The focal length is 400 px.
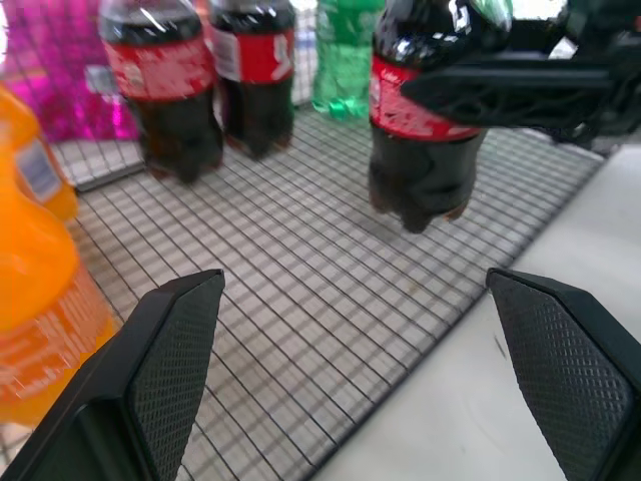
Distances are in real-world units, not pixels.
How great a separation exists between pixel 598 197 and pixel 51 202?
390 millimetres

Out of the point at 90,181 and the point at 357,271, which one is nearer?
the point at 357,271

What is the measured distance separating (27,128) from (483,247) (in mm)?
281

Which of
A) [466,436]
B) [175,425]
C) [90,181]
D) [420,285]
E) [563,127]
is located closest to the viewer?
[175,425]

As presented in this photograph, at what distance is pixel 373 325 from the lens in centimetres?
21.7

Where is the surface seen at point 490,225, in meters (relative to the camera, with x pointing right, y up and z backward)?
(0.122, 0.011, -0.281)

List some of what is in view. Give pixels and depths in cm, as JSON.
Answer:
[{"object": "held cola bottle", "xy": [421, 150], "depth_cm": 18.5}]

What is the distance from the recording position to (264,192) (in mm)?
299

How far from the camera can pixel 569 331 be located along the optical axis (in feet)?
0.233

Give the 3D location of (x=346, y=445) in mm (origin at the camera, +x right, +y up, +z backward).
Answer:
(11, -89, -171)

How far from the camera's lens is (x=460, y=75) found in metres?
0.143

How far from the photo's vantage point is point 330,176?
0.317m

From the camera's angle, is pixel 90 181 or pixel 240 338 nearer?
pixel 240 338

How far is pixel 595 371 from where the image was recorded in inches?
2.54

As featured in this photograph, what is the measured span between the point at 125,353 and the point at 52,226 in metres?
0.106

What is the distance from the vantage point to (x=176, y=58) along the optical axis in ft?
0.774

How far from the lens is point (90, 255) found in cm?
24.6

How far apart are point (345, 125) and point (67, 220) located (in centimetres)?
24.7
